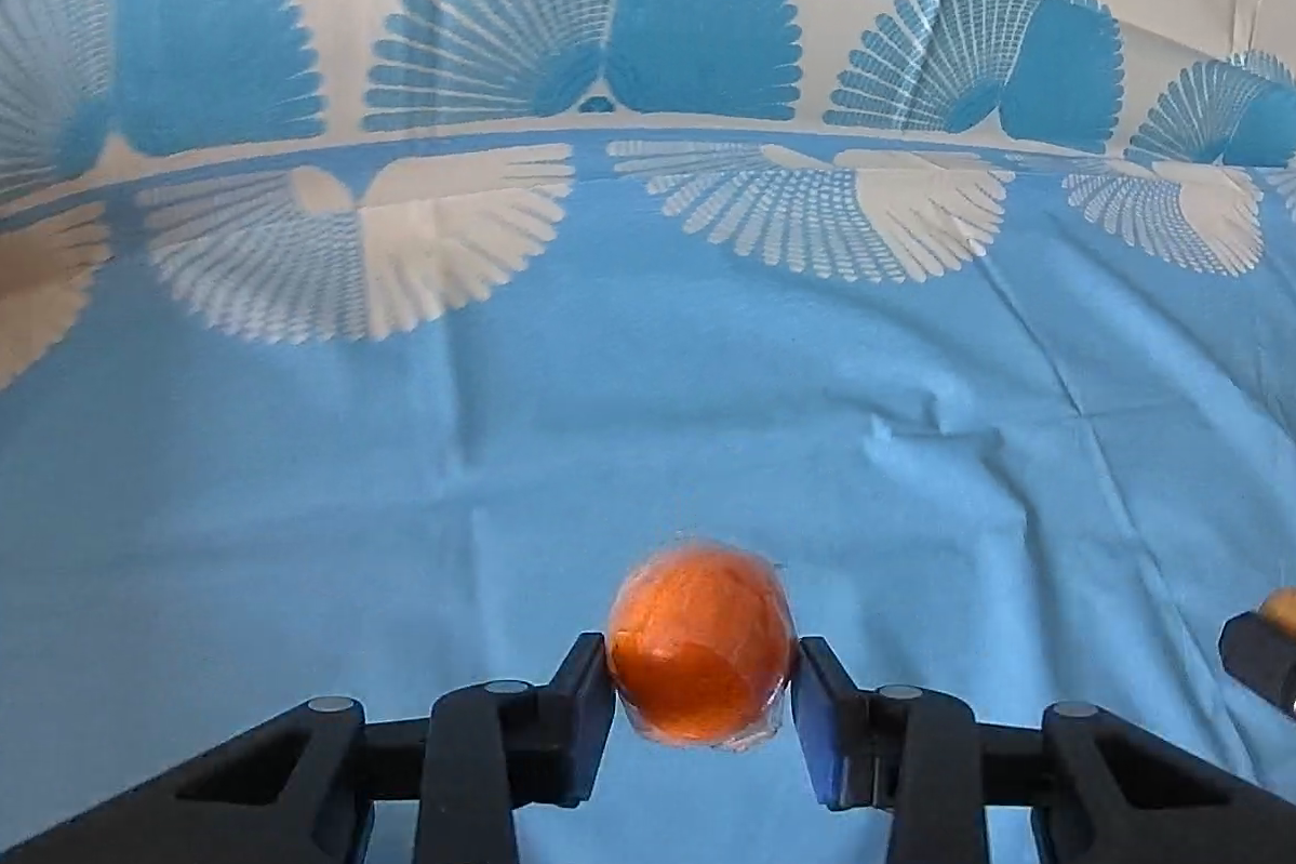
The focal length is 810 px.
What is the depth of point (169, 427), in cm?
32.8
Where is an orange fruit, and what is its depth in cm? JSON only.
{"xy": [702, 660], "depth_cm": 12.8}
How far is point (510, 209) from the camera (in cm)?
43.6
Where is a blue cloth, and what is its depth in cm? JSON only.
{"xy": [732, 430], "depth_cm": 37.0}
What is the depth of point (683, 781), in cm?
27.4
